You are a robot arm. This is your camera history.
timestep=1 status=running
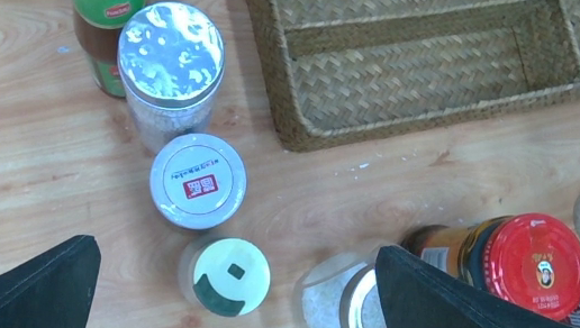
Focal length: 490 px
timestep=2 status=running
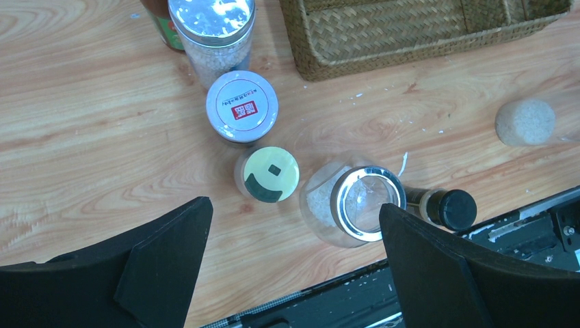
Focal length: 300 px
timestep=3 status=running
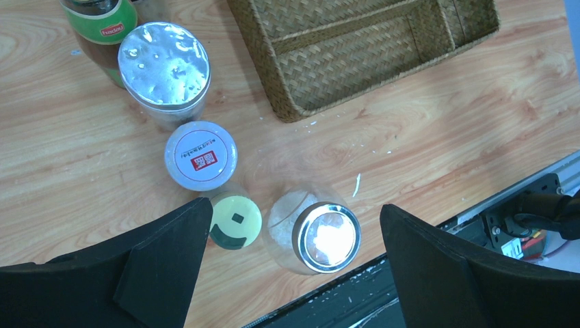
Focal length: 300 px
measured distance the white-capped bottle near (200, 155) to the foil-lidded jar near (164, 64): 0.08 m
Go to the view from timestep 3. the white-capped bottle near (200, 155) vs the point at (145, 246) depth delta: 0.17 m
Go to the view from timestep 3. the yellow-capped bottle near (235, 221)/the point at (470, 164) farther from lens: The point at (470, 164)
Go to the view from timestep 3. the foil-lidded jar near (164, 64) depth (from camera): 0.19 m
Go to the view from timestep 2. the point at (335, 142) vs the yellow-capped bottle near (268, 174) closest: The yellow-capped bottle near (268, 174)
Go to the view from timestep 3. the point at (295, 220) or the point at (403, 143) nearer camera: The point at (295, 220)
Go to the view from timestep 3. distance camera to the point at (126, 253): 0.08 m
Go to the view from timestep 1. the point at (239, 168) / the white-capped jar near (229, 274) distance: 0.07 m
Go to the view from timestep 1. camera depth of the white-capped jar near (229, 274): 0.28 m
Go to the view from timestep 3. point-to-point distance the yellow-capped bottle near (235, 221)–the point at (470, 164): 0.42 m
